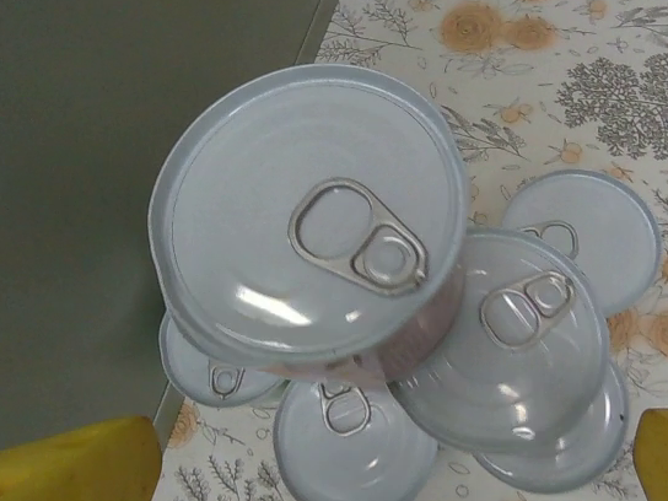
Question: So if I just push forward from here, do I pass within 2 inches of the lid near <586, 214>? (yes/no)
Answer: no

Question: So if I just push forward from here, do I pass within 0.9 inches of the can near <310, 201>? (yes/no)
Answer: no

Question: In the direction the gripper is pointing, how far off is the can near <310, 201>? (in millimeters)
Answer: 35 millimeters

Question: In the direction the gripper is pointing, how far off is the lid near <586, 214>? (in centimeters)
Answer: 14.6 centimeters

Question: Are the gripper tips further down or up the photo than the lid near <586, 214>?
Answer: down

